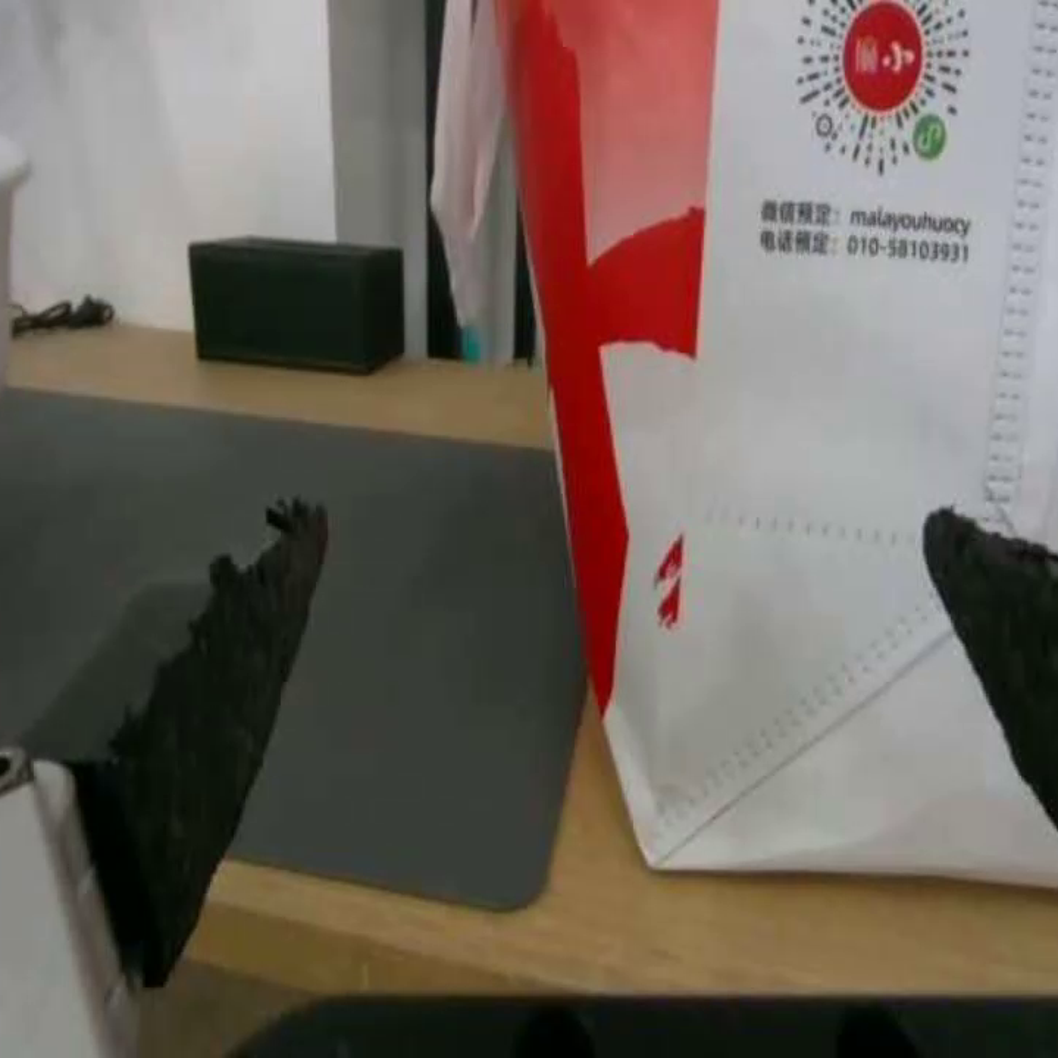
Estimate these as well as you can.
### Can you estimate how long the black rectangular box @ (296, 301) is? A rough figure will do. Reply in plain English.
I'd guess 229 mm.

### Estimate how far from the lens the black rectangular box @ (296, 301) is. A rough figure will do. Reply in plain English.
Depth: 770 mm.

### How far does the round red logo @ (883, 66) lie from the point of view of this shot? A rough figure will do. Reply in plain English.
Roughly 191 mm.

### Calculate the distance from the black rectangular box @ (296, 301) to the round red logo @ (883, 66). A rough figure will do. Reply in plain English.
Looks like 696 mm.

